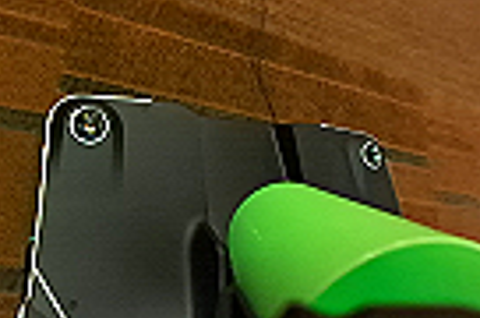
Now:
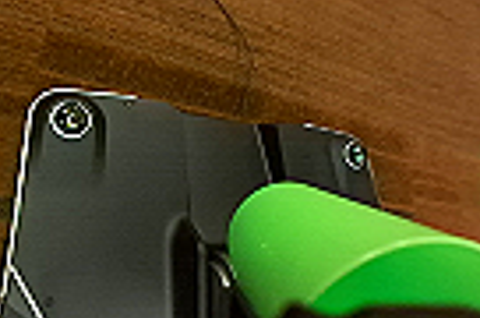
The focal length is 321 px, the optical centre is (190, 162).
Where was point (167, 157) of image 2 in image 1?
[184, 160]
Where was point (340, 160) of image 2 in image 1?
[358, 160]
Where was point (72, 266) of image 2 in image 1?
[94, 270]
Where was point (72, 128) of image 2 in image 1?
[90, 135]
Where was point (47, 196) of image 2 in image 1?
[68, 201]
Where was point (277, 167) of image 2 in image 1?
[293, 167]
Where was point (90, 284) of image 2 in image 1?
[111, 287]
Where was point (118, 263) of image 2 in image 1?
[138, 266]
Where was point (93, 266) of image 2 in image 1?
[114, 270]
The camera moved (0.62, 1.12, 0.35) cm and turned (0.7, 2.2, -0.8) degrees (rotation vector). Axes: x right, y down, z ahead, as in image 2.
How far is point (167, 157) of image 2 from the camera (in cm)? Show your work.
Same point in image 1: (184, 160)
Lens distortion: small
With the camera's turn undone = (184, 160) rotated by (-0.7, -2.2, 0.8) degrees = (172, 164)
Parallax in y = 164 - 157 = 7 px, too small to triangulate
Depth by eye ≈ 48.4 cm
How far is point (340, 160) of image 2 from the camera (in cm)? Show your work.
Same point in image 1: (358, 160)
Lens distortion: small
With the camera's turn undone = (358, 160) rotated by (-0.7, -2.2, 0.8) degrees = (343, 166)
Parallax in y = 166 - 160 = 6 px, too small to triangulate
Depth by eye ≈ 64.8 cm
